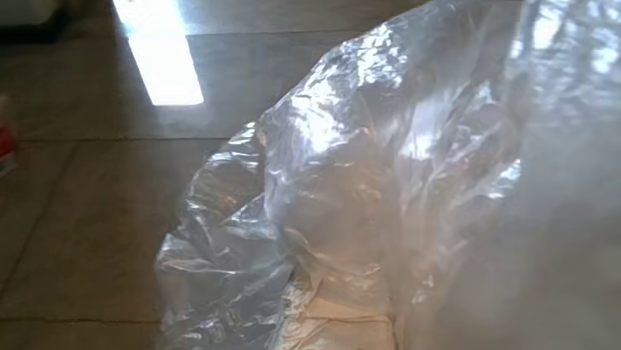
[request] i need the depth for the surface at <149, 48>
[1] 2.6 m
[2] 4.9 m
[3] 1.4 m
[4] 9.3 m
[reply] 3
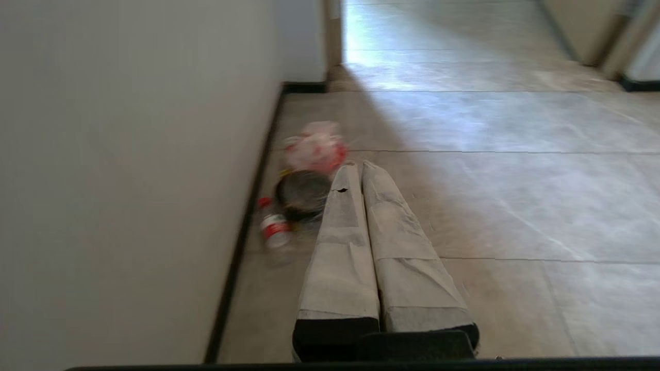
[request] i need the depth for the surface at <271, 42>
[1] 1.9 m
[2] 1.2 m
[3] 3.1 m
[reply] 2
